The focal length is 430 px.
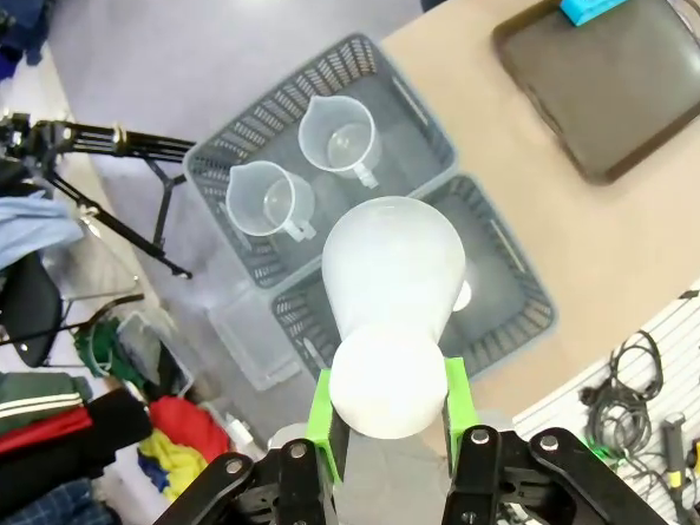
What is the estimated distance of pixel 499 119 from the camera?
58.4cm

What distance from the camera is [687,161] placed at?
52.4cm

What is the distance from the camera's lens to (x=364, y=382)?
12.0cm

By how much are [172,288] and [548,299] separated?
62.11 inches

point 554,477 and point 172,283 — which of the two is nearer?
point 554,477

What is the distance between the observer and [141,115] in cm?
169.8

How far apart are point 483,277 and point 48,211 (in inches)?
70.04

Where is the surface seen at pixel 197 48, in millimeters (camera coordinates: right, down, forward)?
(-663, -932, 1629)

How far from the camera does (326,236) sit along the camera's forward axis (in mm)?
635

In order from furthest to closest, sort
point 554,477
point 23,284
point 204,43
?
1. point 204,43
2. point 23,284
3. point 554,477

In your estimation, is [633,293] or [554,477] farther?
[633,293]

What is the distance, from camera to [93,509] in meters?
0.908

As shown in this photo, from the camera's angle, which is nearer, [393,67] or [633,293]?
[393,67]

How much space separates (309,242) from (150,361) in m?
1.238

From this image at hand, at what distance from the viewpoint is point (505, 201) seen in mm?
591

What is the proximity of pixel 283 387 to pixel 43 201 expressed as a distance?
4.338ft

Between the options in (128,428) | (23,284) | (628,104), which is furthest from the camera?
(23,284)

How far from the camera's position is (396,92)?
58.5cm

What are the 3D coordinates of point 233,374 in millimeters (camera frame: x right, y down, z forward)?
(-472, 450, 1645)

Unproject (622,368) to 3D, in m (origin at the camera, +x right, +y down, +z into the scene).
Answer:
(0.522, 0.201, 0.687)

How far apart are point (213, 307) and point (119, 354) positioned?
1.522 feet

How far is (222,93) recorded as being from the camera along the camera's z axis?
161.9 cm

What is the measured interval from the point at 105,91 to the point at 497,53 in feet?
6.272
